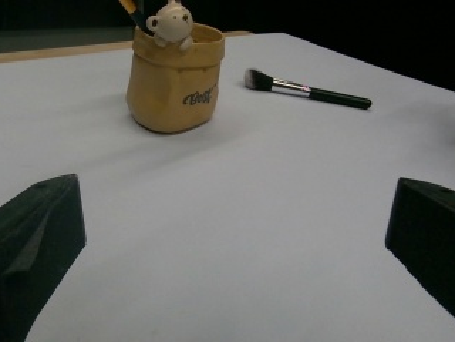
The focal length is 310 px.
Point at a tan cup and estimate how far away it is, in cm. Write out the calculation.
Location: (172, 86)
Endpoints: (132, 71), (216, 82)
Apparent span = sqrt((216 - 132)^2 + (82 - 71)^2) = 85 px
True span: about 7.2 cm
Depth = focal length * true span / apparent span = 310 * 7.2 / 85 = 26.3 cm
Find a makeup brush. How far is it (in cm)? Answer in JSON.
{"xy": [262, 81], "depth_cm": 36.8}
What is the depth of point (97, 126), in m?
0.272
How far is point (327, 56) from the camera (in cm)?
54.8
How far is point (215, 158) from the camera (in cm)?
25.1
